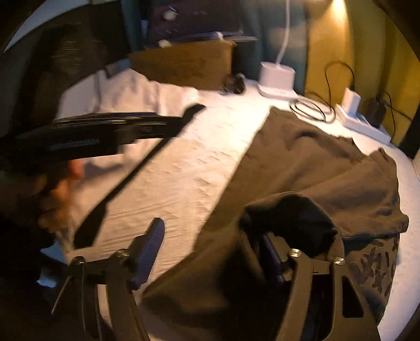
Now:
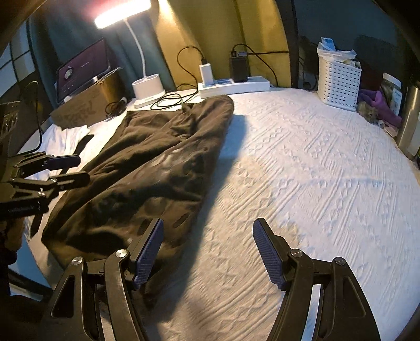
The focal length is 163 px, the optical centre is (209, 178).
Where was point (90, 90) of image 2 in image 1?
[208, 47]
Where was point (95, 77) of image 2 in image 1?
[220, 34]
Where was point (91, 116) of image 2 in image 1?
[195, 78]
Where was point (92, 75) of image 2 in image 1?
[210, 28]
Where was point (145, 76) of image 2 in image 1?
[278, 64]
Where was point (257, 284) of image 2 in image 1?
out of view
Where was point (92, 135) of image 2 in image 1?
[203, 106]
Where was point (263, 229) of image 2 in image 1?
on the gripper
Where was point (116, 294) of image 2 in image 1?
on the gripper
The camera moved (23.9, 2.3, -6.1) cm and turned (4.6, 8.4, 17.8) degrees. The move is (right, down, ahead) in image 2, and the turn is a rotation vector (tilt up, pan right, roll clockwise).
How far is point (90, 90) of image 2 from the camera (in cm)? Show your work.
In image 1: (208, 47)
Lens distortion: too large to triangulate
Estimated depth ≈ 33.9 cm
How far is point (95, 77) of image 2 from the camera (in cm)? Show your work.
In image 1: (220, 34)
Lens distortion: too large to triangulate
Estimated depth ≈ 33.1 cm
